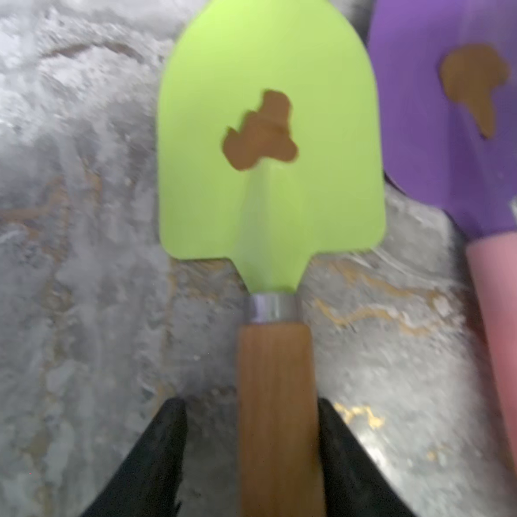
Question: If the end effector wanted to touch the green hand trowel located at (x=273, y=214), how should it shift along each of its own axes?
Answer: right by 0.007m, up by 0.056m, forward by 0.025m

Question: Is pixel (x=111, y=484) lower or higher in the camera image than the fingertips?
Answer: lower

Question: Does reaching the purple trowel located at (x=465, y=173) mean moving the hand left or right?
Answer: right

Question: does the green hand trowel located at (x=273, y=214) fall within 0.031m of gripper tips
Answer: no

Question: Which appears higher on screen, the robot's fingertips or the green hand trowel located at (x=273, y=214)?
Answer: the green hand trowel located at (x=273, y=214)

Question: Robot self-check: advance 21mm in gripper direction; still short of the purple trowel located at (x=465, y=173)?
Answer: yes

